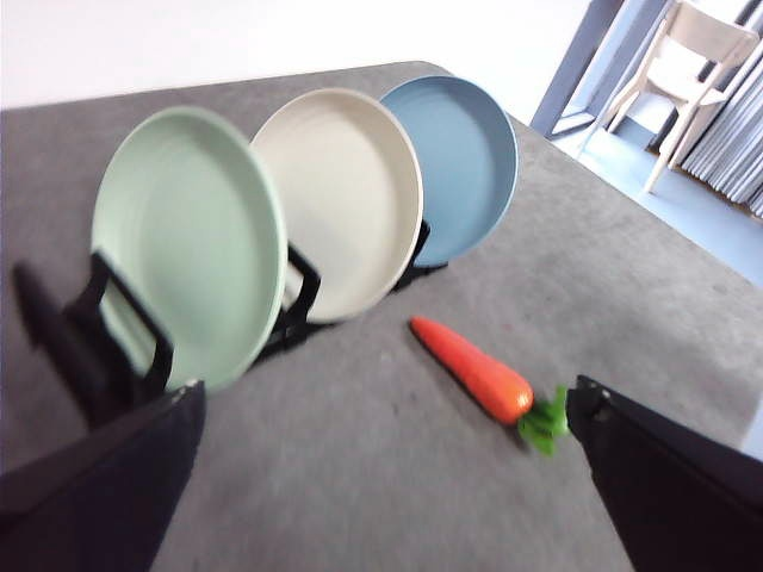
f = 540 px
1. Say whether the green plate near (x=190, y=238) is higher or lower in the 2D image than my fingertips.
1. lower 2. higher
2. higher
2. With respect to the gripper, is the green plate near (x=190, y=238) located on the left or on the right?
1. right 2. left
2. left
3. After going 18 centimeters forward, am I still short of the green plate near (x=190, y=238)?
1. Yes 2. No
1. Yes
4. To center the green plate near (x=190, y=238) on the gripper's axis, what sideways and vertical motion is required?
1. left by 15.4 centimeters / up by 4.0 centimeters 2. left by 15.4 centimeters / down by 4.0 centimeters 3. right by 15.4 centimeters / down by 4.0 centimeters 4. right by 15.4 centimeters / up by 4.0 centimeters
2. left by 15.4 centimeters / down by 4.0 centimeters
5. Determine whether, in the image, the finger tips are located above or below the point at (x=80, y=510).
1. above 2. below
1. above
